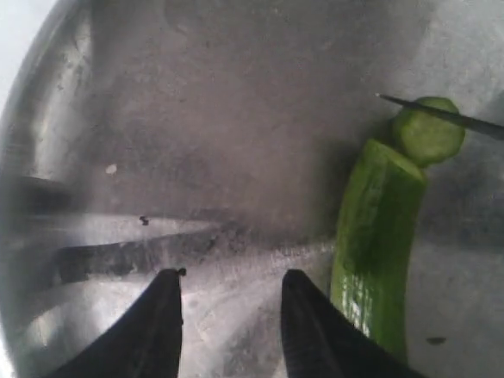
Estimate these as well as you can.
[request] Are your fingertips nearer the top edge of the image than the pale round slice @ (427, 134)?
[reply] No.
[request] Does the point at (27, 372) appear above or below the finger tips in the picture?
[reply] Below.
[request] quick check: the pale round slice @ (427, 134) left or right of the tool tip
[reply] Right.
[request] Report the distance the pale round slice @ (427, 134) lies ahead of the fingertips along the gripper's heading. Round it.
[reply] 4 centimeters.
